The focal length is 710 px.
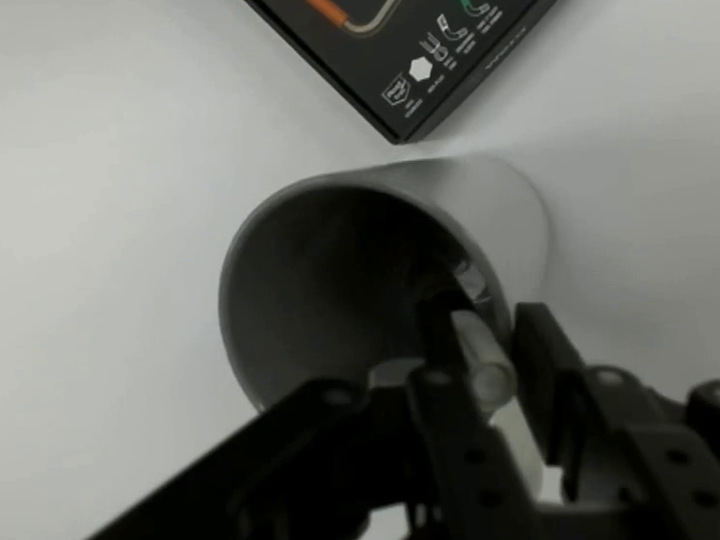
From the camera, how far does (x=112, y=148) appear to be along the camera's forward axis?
0.348 metres

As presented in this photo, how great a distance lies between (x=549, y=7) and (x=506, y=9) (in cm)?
3.3

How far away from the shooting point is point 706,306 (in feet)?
0.959

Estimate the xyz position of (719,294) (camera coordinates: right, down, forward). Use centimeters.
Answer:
(14.7, 1.0, 29.0)

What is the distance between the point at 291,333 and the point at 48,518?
0.283 meters

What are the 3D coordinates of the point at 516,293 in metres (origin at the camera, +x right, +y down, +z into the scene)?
(0.040, 0.006, 0.181)

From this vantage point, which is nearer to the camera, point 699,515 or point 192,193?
point 699,515

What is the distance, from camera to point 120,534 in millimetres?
89

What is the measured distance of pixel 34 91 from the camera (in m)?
0.352

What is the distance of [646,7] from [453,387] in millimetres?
214

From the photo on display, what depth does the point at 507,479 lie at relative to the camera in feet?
0.306

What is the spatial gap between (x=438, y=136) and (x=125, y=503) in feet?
0.875

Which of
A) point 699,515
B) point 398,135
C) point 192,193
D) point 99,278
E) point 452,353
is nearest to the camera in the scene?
point 699,515

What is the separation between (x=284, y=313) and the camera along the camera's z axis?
0.218m

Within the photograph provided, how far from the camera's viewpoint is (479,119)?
298 millimetres

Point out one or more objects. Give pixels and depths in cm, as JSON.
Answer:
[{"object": "marker", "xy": [485, 360], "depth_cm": 15.1}]

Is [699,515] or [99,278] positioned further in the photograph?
[99,278]

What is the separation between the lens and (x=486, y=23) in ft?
0.842
